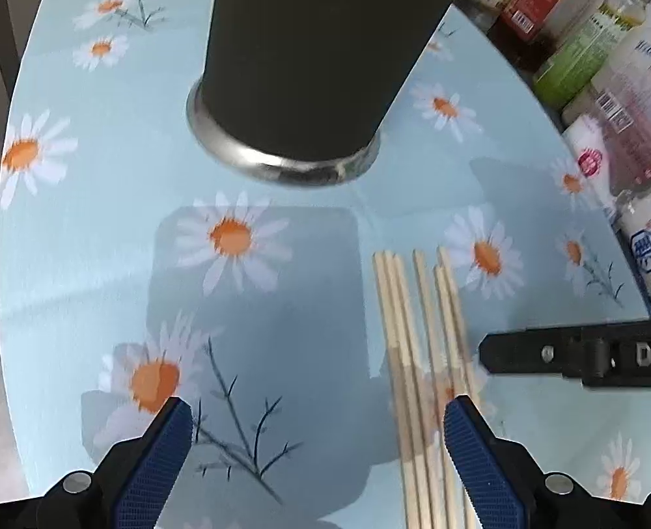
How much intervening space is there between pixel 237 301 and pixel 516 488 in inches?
5.33

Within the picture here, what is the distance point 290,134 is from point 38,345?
6.00 inches

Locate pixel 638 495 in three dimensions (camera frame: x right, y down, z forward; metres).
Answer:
(0.233, 0.162, 0.190)

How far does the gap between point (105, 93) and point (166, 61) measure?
0.050 metres

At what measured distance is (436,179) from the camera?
0.250m

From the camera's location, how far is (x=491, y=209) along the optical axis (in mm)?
255

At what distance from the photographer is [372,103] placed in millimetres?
189

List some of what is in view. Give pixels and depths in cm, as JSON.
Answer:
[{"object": "daisy tablecloth", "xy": [92, 254], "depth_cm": 16.2}, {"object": "black cup", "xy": [339, 13], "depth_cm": 13.1}]

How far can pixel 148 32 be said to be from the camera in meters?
0.244

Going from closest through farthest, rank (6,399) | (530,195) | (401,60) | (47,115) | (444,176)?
(6,399)
(401,60)
(47,115)
(444,176)
(530,195)

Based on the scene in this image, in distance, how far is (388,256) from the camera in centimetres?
20.8

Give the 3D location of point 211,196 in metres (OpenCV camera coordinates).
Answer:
(-0.057, -0.034, 0.194)

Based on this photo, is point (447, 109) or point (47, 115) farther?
point (447, 109)

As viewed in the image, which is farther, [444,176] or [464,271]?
[444,176]

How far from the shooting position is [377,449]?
0.529 feet

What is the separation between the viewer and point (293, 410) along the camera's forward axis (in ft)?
0.522

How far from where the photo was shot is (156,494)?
81mm

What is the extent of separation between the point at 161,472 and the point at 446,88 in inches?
13.24
